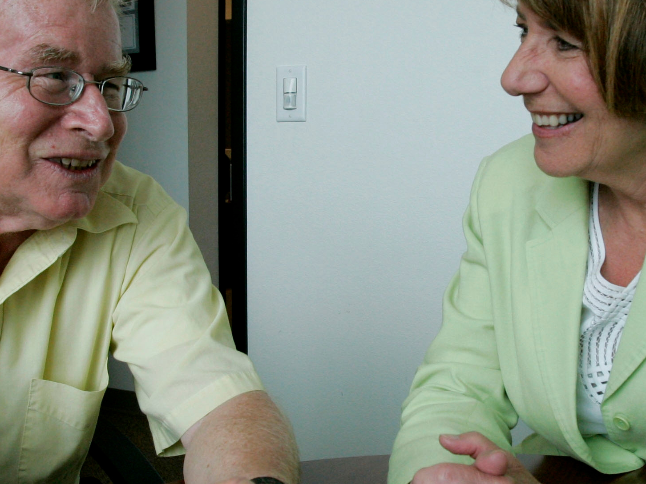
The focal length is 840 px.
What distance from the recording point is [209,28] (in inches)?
168

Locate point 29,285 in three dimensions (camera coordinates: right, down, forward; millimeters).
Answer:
(-445, 66, 1265)

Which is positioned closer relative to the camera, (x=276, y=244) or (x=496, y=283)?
(x=496, y=283)

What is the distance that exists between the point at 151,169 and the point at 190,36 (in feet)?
2.21

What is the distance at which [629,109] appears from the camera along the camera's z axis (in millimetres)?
1118

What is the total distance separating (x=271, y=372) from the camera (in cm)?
251

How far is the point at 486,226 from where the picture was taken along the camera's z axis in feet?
4.33

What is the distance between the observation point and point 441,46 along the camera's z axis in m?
2.22

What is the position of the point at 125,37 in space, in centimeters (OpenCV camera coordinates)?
(-99, -103, 423)

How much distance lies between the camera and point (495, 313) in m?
1.28

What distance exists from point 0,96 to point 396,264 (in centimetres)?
136

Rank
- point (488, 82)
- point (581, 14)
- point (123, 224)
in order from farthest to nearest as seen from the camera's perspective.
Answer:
point (488, 82) → point (123, 224) → point (581, 14)

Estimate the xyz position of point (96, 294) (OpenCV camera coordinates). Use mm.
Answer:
(-355, 82, 1308)

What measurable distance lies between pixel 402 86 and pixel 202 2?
7.34ft

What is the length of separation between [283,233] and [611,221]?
4.18ft

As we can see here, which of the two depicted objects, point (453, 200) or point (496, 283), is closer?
point (496, 283)

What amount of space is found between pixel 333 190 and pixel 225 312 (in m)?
1.11

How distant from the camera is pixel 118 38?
1266 mm

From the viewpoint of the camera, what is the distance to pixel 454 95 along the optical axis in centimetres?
221

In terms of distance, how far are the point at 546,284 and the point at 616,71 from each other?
32cm

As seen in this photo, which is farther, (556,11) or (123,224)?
(123,224)

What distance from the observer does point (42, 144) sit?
46.7 inches

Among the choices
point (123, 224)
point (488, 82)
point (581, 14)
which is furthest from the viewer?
point (488, 82)
